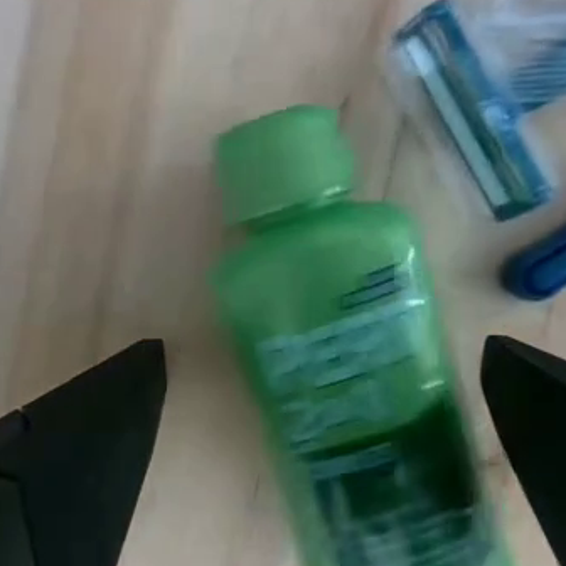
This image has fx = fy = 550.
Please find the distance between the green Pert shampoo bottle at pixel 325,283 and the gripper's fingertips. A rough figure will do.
approx. 3 cm
